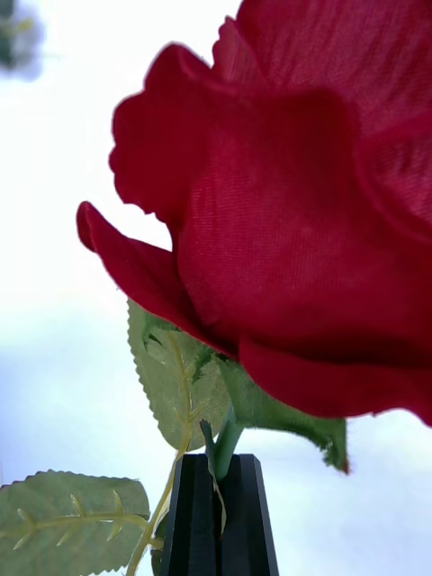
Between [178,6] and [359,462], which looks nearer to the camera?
[178,6]

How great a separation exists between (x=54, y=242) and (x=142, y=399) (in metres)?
0.139

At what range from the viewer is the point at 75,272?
0.270 meters

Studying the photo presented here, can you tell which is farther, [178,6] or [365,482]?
[365,482]

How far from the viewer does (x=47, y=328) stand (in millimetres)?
276

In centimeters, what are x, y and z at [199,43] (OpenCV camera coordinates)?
(-0.9, -17.4, 24.7)

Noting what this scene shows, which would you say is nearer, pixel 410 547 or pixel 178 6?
pixel 178 6

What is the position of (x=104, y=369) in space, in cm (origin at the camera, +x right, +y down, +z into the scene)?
(-8.3, 6.3, 27.7)

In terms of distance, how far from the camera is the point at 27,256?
0.888 ft

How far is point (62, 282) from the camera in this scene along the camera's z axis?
0.271 m

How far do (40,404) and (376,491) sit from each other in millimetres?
276

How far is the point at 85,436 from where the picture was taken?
28.4 centimetres

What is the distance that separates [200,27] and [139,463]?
0.330 m

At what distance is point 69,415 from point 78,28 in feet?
0.955

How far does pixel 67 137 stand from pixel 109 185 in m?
0.047

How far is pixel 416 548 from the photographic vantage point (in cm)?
27.9

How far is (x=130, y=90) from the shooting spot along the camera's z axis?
0.253 m

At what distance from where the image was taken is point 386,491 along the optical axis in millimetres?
275

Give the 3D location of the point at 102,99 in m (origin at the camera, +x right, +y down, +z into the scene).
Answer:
(-0.079, -0.138, 0.255)

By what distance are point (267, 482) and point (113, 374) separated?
0.149 metres

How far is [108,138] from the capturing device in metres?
0.258
